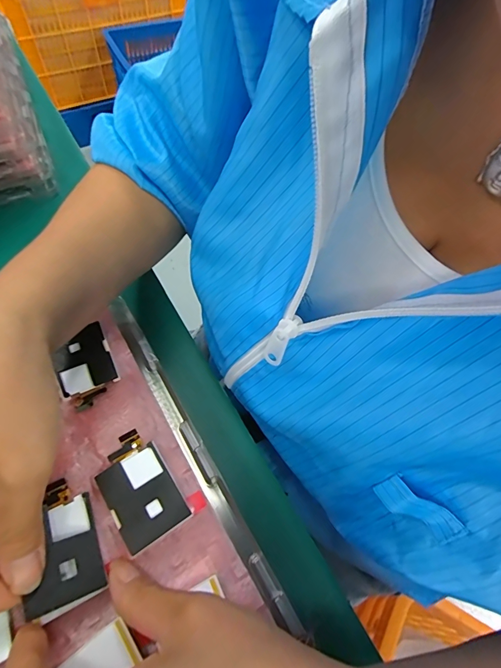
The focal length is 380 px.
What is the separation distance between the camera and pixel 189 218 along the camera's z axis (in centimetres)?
28.6

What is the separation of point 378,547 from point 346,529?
0.026m

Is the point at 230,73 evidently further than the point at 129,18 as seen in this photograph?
No

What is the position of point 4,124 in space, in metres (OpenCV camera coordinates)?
(-0.210, -0.179, 0.327)

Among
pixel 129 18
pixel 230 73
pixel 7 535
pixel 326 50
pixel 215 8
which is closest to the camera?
pixel 326 50

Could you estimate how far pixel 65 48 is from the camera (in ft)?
4.140

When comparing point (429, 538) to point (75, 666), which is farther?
point (429, 538)

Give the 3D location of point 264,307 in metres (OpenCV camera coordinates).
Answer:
(0.007, -0.014, 0.195)

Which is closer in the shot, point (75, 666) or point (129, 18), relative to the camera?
point (75, 666)

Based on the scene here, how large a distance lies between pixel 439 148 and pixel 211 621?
21.7 centimetres

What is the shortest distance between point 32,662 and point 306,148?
24.2 cm

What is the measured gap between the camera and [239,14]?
17.8 centimetres

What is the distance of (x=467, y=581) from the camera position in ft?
0.576

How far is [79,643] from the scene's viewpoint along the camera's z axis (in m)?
0.173

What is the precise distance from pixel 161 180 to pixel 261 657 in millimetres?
262

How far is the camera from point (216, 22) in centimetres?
19.0

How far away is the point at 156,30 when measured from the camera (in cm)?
130.0

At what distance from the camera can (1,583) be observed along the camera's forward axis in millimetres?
164

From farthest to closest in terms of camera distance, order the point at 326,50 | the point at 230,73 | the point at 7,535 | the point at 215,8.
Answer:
the point at 230,73 → the point at 215,8 → the point at 7,535 → the point at 326,50

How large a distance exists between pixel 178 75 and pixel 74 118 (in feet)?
4.688

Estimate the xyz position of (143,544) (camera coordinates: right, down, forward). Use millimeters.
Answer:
(-54, 105, 191)

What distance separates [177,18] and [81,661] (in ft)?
5.577

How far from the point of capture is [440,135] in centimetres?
16.8
